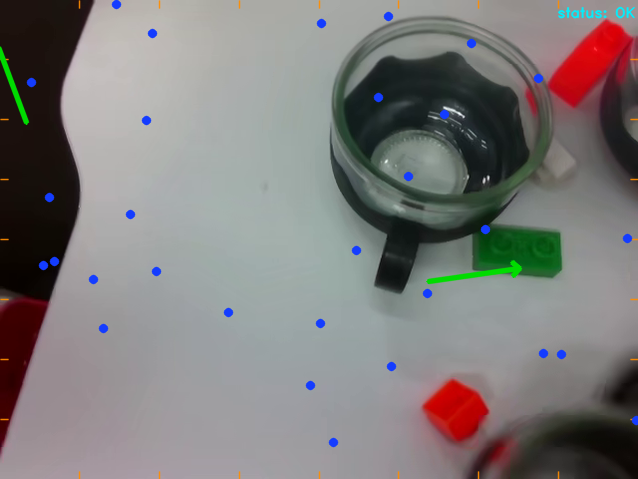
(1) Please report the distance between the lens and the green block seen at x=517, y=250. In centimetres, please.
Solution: 24.0 centimeters
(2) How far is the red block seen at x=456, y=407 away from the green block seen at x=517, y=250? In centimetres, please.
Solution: 6.8 centimeters
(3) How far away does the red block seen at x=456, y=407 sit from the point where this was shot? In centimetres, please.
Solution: 21.5 centimeters
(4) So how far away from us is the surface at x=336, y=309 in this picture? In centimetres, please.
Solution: 23.7 centimeters
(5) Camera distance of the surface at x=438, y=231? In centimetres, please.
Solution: 22.1 centimeters
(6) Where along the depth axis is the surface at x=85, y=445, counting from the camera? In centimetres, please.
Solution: 21.7 centimeters
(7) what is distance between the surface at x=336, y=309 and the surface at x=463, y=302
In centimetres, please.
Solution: 5.0 centimeters
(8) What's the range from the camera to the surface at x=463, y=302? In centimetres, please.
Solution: 23.9 centimeters
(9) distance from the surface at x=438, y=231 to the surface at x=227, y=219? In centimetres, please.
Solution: 8.7 centimeters
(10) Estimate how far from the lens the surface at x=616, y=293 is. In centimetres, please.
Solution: 24.2 centimeters
